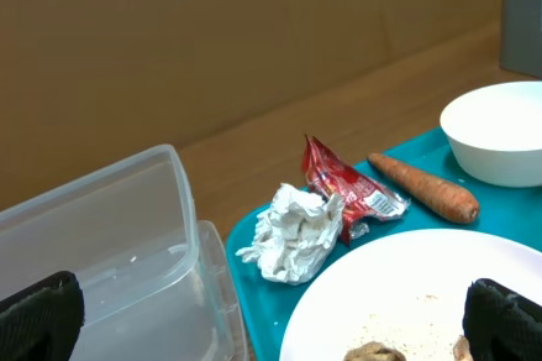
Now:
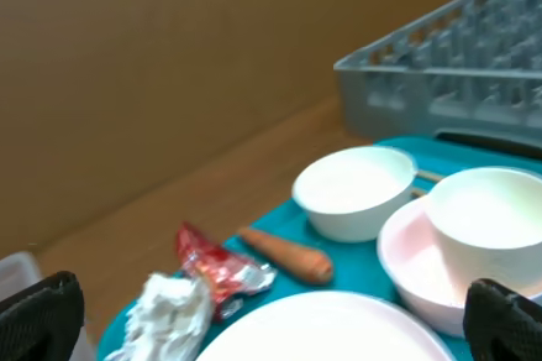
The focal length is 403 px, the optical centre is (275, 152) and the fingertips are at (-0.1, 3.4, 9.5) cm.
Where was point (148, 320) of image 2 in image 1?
[277, 226]
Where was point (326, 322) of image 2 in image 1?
[467, 262]
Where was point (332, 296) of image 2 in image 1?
[474, 236]
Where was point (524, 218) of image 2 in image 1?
out of view
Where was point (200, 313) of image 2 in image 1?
[331, 228]
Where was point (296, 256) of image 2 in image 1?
[435, 190]
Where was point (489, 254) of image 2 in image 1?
out of view
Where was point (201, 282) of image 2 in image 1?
[337, 198]
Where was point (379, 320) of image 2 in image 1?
[535, 272]
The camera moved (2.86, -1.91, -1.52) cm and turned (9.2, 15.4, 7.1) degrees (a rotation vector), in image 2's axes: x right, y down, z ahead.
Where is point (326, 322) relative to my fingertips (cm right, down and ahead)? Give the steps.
Match in image 1: (467, 262)
Lens distortion: small
Without the rotation = (467, 262) rotated by (-9.2, -15.4, -7.1) degrees = (368, 304)
Shift in x = 368 − 326 = 42 px
Pixels from centre = 368 − 275 = 93 px
Depth = (focal length × move right − pixels from centre × move ahead) / shift = (403 × 2.86 − 93 × (-1.52)) / 42 = (1152.58 − (-141.36)) / 42 = 1293.94 / 42 = 30.8 cm
Right of the camera = (x − centre x) × depth / focal length = (326 − 275) × 30.8 / 403 = 3.9 cm
Down from the camera = (y − centre y) × depth / focal length = (322 − 152) × 30.8 / 403 = 13.0 cm
From the fingertips = (right, down, depth) − fingertips = (3.9, 13.0, 30.8) − (-0.1, 3.4, 9.5) = (4.0, 9.6, 21.3) cm
Between the fingers? no
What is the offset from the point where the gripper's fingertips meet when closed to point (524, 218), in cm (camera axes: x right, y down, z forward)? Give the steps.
Match in image 1: out of view, so can't triangulate
Estimated depth ≈ 24.4 cm
Right of the camera = (x − centre x) × depth / focal length = (524 − 275) × 24.4 / 403 = 15.1 cm
Down from the camera = (y − centre y) × depth / focal length = (218 − 152) × 24.4 / 403 = 4.0 cm
From the fingertips = (right, down, depth) − fingertips = (15.1, 4.0, 24.4) − (-0.1, 3.4, 9.5) = (15.2, 0.6, 14.9) cm
Between the fingers? no
